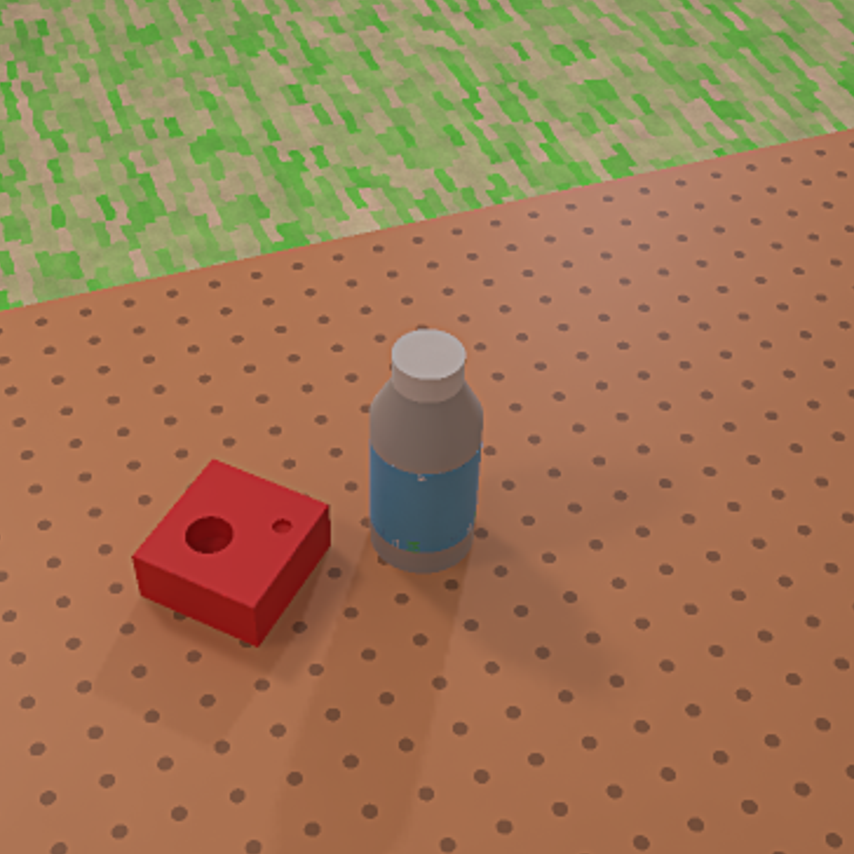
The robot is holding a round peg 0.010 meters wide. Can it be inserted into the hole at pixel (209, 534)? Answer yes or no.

yes

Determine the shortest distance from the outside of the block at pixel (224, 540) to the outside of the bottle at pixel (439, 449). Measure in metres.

0.019 meters

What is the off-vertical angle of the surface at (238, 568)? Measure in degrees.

90 deg

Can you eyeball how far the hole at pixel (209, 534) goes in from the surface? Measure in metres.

0.014 meters

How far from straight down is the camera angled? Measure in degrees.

45 deg

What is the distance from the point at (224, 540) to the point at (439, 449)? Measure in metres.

0.116 meters

